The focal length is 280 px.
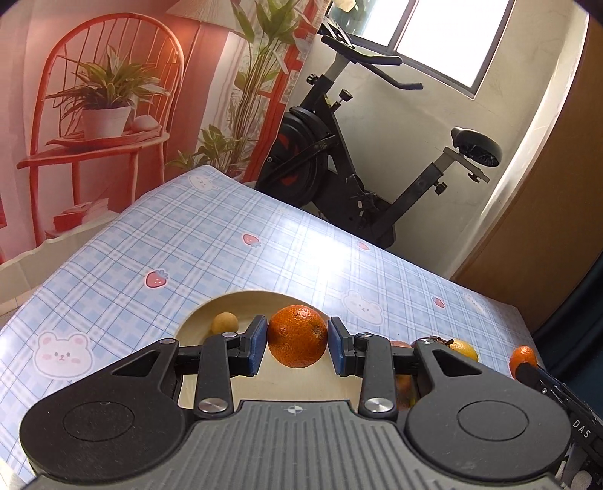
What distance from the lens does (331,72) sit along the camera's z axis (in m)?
0.982

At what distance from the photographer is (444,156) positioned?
2.845 feet

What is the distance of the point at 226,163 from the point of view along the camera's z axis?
0.998 m

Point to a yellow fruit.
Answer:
[464,348]

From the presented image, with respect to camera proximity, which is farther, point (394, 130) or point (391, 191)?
point (391, 191)

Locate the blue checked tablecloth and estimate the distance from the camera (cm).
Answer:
(188, 245), 35.6 cm

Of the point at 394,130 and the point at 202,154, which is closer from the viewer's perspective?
the point at 202,154

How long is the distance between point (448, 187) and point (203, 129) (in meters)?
1.066

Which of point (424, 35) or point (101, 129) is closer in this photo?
point (101, 129)

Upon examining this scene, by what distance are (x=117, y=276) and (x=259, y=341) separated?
240 mm

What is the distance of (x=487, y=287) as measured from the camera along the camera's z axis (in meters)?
0.640

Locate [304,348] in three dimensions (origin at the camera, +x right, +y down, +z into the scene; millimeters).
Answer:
(5, 46, 135)

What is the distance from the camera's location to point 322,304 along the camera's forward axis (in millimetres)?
364

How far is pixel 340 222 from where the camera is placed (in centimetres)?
122.3

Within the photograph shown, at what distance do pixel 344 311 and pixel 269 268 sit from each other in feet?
0.380

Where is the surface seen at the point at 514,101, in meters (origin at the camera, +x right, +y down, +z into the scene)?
(0.966, -0.680, 0.812)

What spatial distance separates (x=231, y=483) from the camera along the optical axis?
0.037 meters

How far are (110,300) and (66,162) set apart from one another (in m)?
0.538

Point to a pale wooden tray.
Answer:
[241,301]

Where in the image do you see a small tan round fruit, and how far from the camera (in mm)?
(224, 322), 256 mm

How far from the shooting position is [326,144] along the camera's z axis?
1.084 m

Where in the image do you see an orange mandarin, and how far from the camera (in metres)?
(297, 335), 0.136 metres
